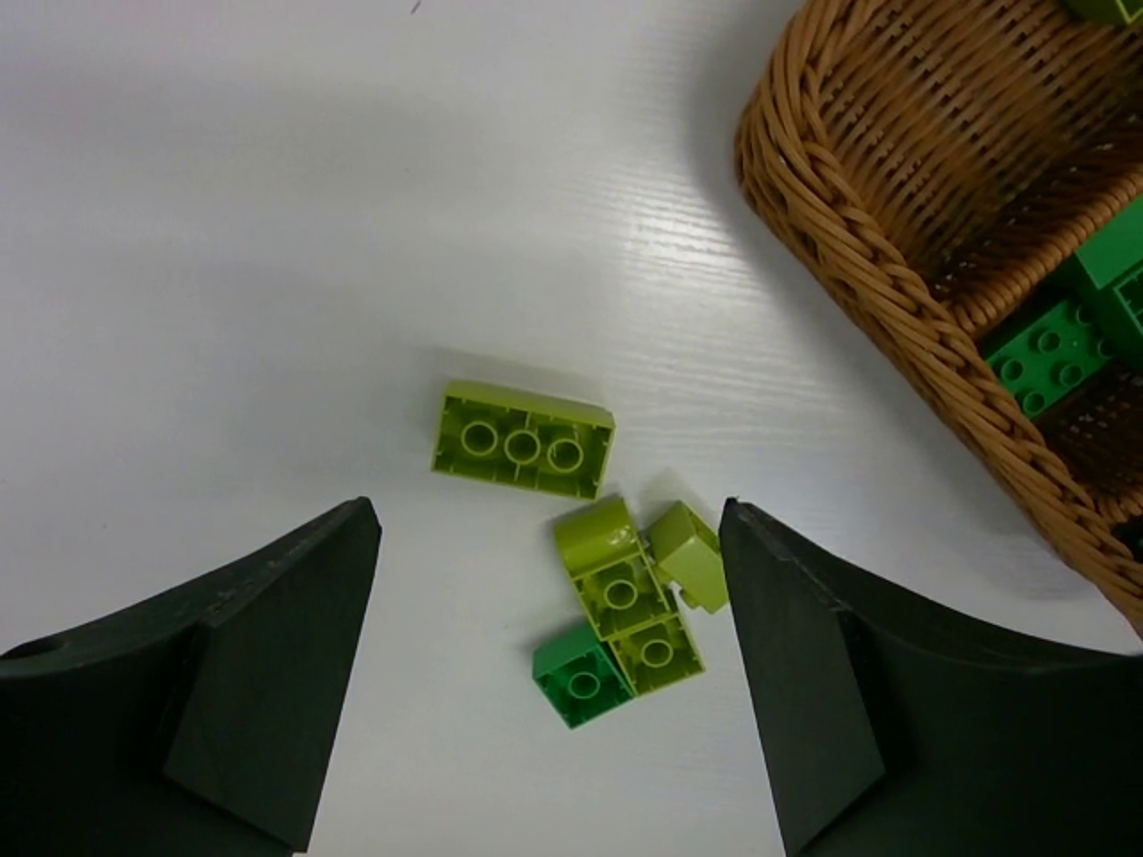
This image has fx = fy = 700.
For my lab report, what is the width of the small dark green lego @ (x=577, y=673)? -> 1.2 inches
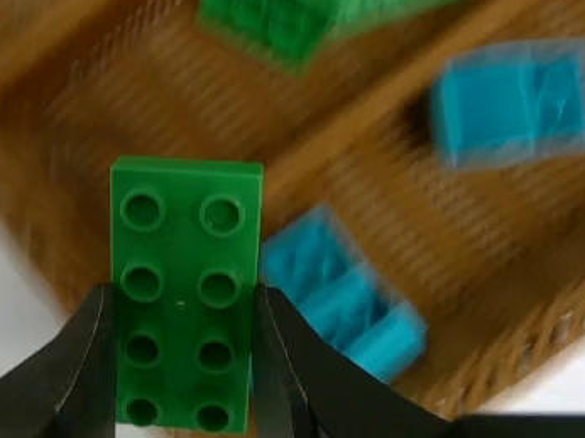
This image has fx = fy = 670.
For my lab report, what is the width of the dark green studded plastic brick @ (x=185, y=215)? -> 1.1 inches
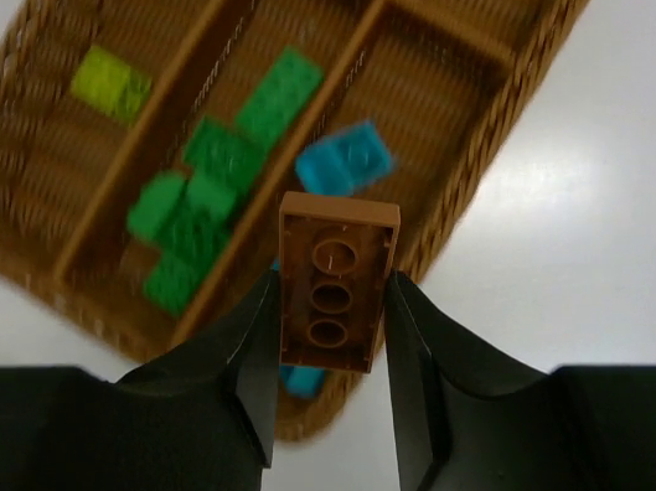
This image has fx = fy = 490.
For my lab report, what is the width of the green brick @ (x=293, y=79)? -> 1.3 inches
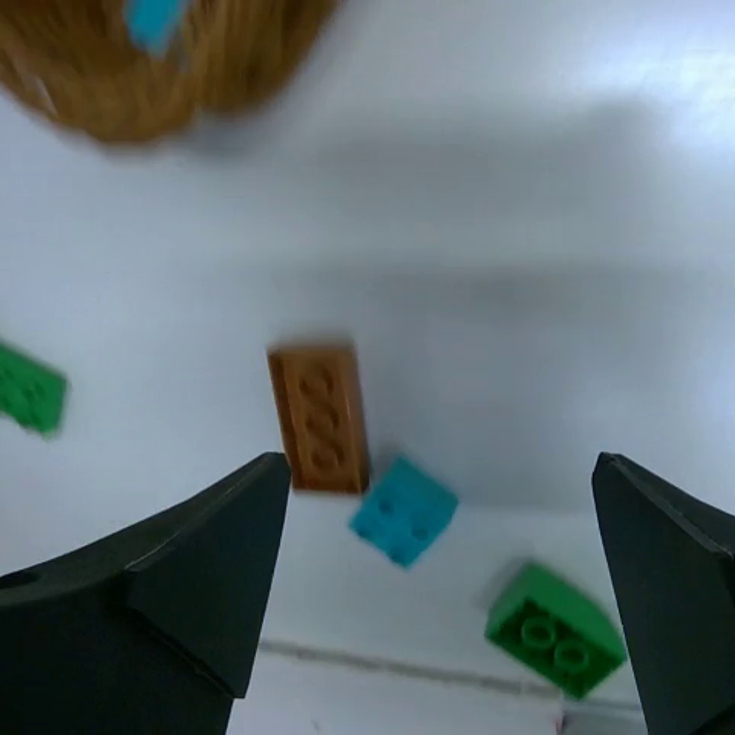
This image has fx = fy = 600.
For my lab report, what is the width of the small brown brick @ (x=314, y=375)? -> 1.4 inches
